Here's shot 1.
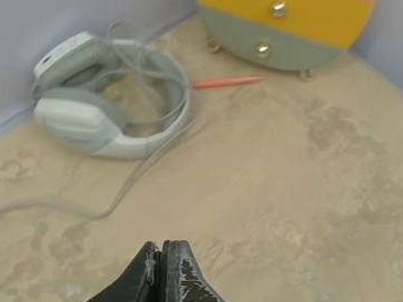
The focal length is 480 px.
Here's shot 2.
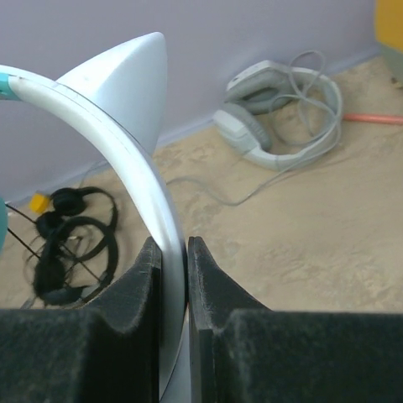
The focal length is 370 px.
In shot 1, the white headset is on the left.
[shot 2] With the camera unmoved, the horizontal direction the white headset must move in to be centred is left.
